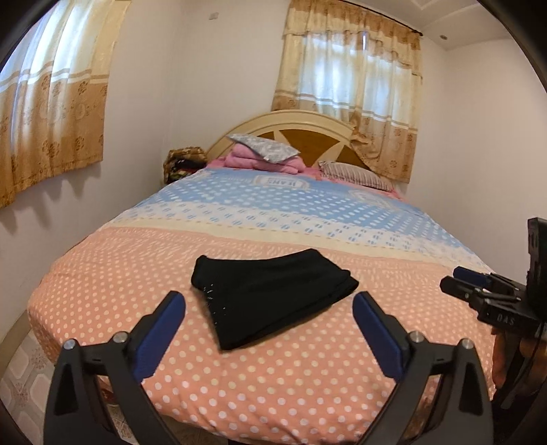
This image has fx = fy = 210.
Distance from camera to the spot at <282, 287> minus distance to the spot at <213, 391>: what is it?
(A) 25.9 centimetres
(B) 7.9 centimetres
(C) 14.3 centimetres
Answer: C
The spot at <429, 182> is less than 65 centimetres from camera, true?
(A) Yes
(B) No
Answer: B
What's the length of the vector from the spot at <213, 391> to the spot at <259, 285>?
(A) 67.4 centimetres
(B) 17.3 centimetres
(C) 34.2 centimetres
(D) 8.8 centimetres
Answer: B
Tell me the distance from the viewpoint to the spot at <133, 287>.
(A) 6.7 centimetres
(B) 63.0 centimetres
(C) 14.2 centimetres
(D) 29.9 centimetres
Answer: D
What depth does the camera see the spot at <112, 263> at?
(A) 34.3 centimetres
(B) 71.8 centimetres
Answer: A
Which object lies further away from the lens, the spot at <259, 285> or the spot at <176, 199>?
(A) the spot at <259, 285>
(B) the spot at <176, 199>
Answer: B
Distance of the spot at <176, 199> relative to the spot at <282, 287>?
(A) 52.2 centimetres
(B) 26.8 centimetres
Answer: A
